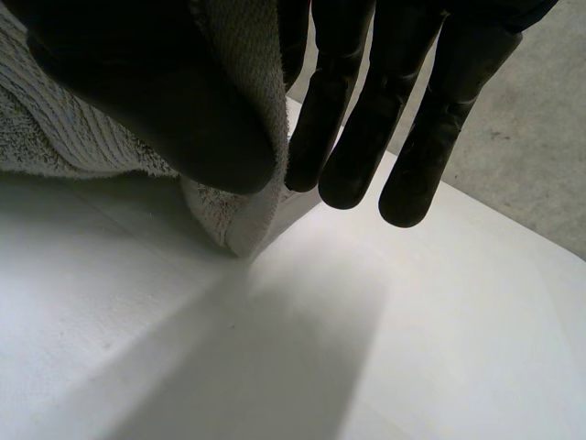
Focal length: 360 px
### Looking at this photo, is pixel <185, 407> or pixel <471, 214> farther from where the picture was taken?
pixel <471, 214>

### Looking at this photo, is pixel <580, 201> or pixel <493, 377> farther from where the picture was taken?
pixel <580, 201>

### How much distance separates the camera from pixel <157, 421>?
about 13.6 centimeters

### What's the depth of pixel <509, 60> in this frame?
about 54.7 centimeters

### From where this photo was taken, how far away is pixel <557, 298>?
about 38.2 centimeters

